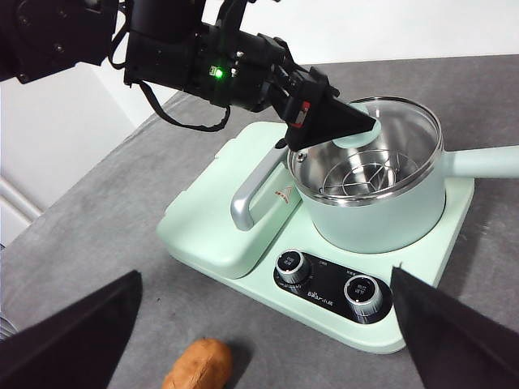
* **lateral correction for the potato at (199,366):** left
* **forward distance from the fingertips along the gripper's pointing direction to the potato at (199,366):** 18.9cm
